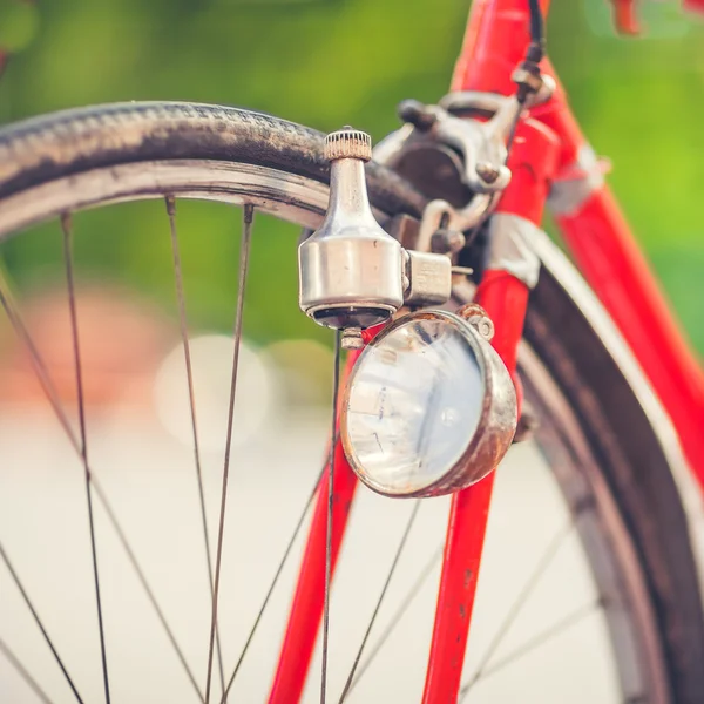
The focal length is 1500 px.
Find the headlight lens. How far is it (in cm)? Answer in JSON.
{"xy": [424, 407], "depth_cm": 64.4}
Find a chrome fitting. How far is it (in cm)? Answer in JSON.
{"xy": [350, 248], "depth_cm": 61.3}
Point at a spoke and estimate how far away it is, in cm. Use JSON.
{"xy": [194, 418], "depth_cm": 69.7}
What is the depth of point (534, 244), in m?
0.79
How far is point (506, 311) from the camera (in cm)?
75.3
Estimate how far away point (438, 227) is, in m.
0.73
